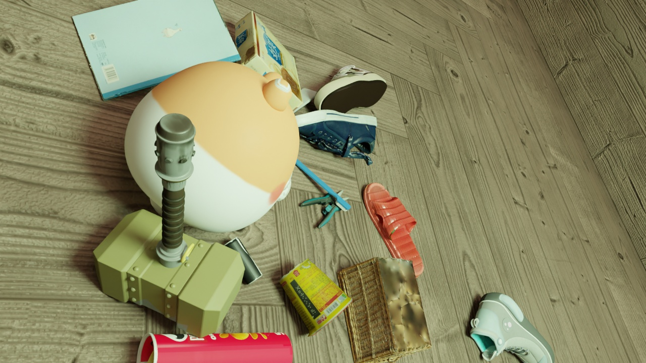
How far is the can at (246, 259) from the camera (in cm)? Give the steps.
Opposite edges: (229, 240), (254, 281)
True size across the line of sight: about 8.4 cm
Apparent size = sqrt((254 - 229)^2 + (281 - 240)^2) = 48 px
Focal length: about 460 px
Distance = focal length * true size / apparent size = 460 * 8.4 / 48 = 80.5 cm
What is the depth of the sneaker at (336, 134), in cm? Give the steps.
Opposite edges: (298, 130), (375, 141)
True size across the line of sight: about 18.1 cm
Apparent size = sqrt((375 - 298)^2 + (141 - 130)^2) = 78 px
Distance = focal length * true size / apparent size = 460 * 18.1 / 78 = 106.7 cm
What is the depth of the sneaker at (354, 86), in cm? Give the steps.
Opposite edges: (313, 99), (386, 81)
True size across the line of sight: about 19.2 cm
Apparent size = sqrt((386 - 313)^2 + (99 - 81)^2) = 75 px
Distance = focal length * true size / apparent size = 460 * 19.2 / 75 = 117.8 cm
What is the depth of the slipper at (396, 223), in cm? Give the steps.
Opposite edges: (369, 183), (420, 274)
True size across the line of sight: about 24.8 cm
Apparent size = sqrt((420 - 369)^2 + (274 - 183)^2) = 104 px
Distance = focal length * true size / apparent size = 460 * 24.8 / 104 = 109.7 cm
